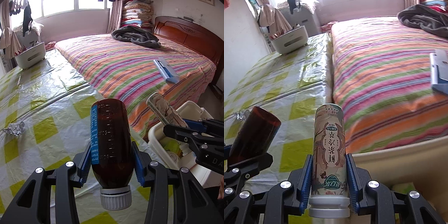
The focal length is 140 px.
So how far away from us is the bin near (438, 154) in this picture? [centimetres]

around 14.9 centimetres

Let me know the depth of the tea bottle near (329, 149). [centimetres]

around 10.5 centimetres

What's the camera's distance to the surface at (408, 199)? [centimetres]

around 5.9 centimetres

Find the distance between the surface at (248, 119) and the camera. [centimetres]

around 13.2 centimetres

Kindly provide the distance between the surface at (348, 122) and the tea bottle near (329, 149). [centimetres]

around 14.4 centimetres

The surface at (224, 50) farther than the surface at (330, 202) by? [centimetres]

around 64.0 centimetres

Which sits further from the lens, the surface at (276, 100) or the surface at (306, 192)?

the surface at (276, 100)

What is the distance between the bin near (438, 154) and the surface at (330, 202), measured point to point? [centimetres]

around 16.8 centimetres

